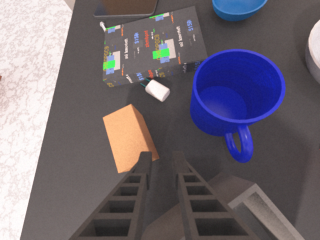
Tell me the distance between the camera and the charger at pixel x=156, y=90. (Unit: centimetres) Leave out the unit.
21.5
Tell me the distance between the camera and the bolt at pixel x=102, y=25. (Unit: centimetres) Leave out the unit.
30.0
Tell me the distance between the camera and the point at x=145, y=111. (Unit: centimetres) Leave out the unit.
22.5
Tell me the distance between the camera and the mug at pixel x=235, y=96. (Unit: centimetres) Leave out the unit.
20.1
